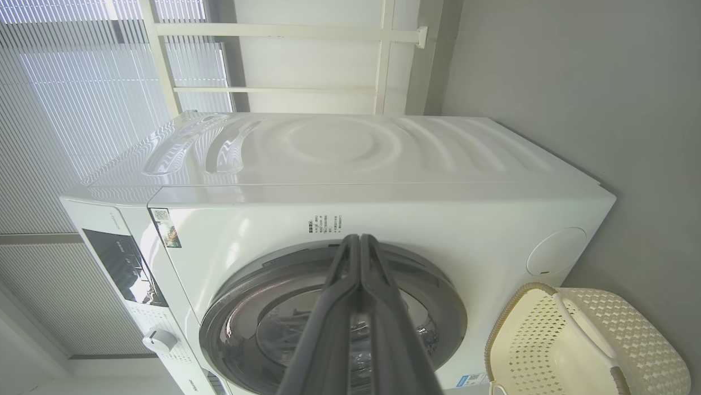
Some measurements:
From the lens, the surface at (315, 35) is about 1156 mm away.
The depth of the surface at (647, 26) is 407 mm.
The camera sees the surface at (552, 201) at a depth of 420 mm.
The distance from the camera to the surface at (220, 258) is 411 mm.
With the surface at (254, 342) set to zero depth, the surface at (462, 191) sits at -81 mm.
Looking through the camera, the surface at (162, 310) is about 462 mm away.
